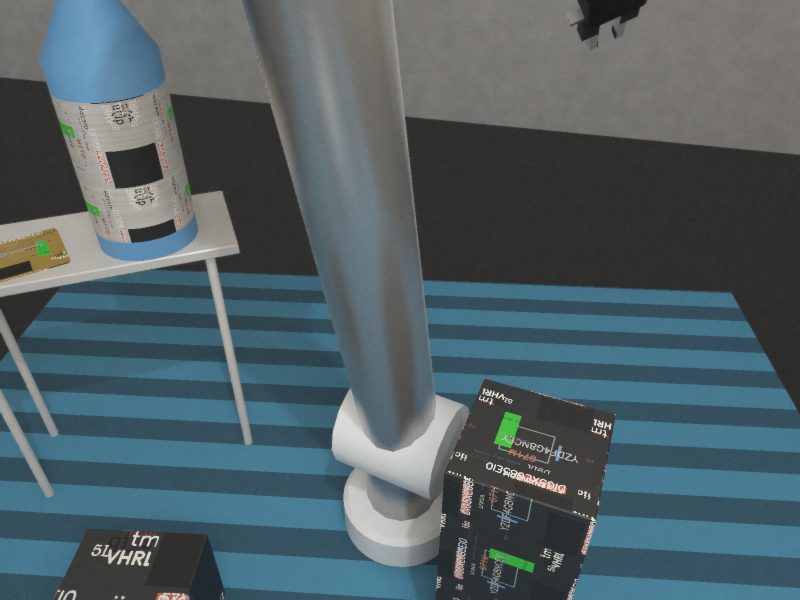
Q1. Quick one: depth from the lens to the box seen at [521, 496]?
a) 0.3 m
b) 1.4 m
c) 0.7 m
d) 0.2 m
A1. a

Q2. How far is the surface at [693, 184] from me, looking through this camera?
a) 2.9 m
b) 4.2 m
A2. a

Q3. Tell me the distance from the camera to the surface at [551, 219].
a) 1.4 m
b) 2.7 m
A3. b

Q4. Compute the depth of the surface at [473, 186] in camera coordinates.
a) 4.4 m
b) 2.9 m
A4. b

